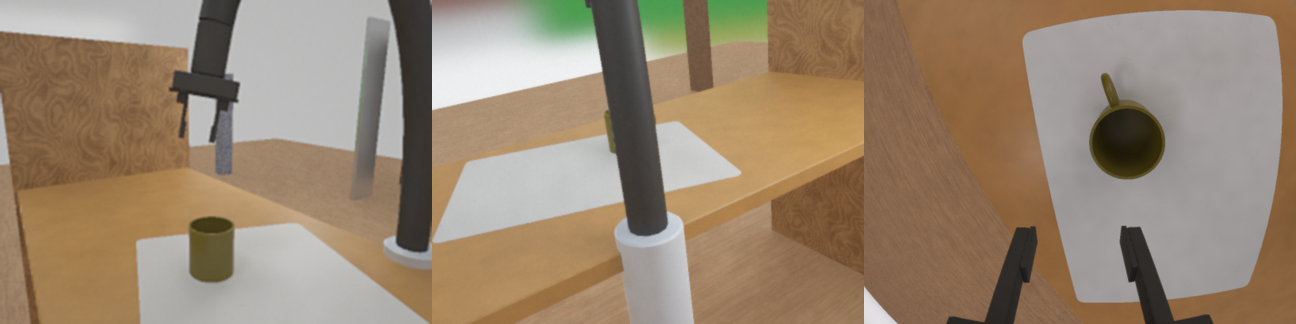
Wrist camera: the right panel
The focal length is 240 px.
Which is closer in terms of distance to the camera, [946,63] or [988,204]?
[946,63]

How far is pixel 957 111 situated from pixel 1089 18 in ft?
0.795

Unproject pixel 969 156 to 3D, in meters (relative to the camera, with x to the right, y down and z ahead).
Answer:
(-0.182, -0.010, 0.360)

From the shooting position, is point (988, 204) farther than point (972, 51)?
Yes

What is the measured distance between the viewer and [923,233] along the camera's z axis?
136.5cm

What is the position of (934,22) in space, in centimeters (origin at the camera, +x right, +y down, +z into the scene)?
(-24.0, -23.2, 29.3)

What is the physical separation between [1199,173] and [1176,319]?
0.352 meters

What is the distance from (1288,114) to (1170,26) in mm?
220

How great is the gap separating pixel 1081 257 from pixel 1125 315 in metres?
0.191

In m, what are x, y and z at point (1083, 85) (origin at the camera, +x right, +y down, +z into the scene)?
(0.004, -0.099, 0.295)

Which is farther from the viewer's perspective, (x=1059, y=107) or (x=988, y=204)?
(x=988, y=204)

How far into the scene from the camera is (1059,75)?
0.296m

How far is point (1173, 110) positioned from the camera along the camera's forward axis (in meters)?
0.286

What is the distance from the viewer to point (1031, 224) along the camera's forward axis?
1.253 ft

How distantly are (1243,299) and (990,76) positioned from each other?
65.4 centimetres

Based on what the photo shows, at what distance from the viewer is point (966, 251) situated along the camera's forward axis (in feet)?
4.338

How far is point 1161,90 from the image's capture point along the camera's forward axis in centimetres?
28.0

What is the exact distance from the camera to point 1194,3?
234 mm

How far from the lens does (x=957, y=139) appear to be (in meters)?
0.354

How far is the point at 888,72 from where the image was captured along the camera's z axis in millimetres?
1011

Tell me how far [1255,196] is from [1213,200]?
0.077 metres
